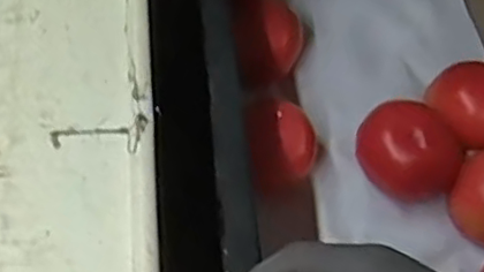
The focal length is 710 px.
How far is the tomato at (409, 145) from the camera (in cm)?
64.7
